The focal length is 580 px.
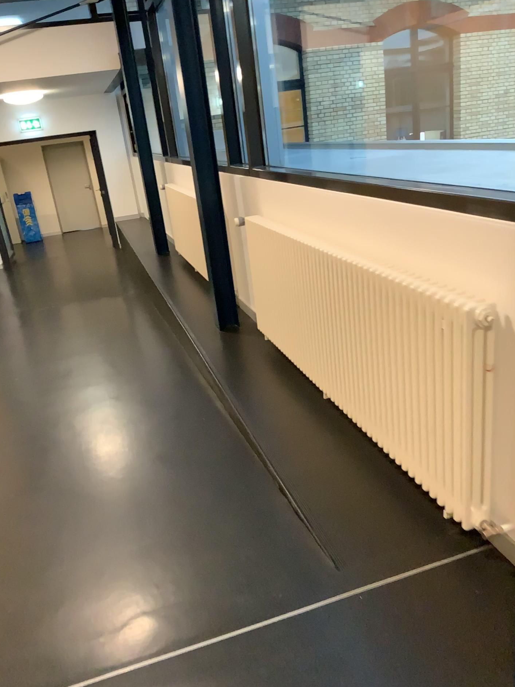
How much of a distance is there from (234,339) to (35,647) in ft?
8.24

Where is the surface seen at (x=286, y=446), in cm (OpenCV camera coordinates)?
(13, 47, 264)

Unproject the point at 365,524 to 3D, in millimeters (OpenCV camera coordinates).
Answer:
(384, 644, 2067)

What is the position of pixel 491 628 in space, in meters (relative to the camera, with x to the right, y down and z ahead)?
(0.65, 0.79, 1.61)

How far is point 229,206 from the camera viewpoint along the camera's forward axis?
14.0ft

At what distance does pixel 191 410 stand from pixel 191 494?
3.11 feet

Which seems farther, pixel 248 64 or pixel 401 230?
pixel 248 64

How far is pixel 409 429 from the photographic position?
6.80 ft

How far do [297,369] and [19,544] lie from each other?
1.70m

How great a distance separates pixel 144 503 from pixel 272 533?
623mm

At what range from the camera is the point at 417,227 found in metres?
1.94

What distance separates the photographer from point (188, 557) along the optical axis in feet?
6.75

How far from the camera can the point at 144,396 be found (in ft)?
12.1

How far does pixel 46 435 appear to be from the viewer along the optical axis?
3304 millimetres

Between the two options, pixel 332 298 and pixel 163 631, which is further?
pixel 332 298

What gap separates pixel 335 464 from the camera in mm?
2443

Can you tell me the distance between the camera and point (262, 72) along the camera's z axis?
360 centimetres

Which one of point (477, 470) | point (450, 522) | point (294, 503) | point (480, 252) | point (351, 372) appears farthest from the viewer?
point (351, 372)

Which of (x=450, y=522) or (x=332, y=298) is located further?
(x=332, y=298)

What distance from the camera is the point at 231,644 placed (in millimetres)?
1665

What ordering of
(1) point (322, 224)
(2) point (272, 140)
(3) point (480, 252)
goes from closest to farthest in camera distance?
(3) point (480, 252)
(1) point (322, 224)
(2) point (272, 140)

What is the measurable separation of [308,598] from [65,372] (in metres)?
3.05

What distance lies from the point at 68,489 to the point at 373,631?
1562 mm
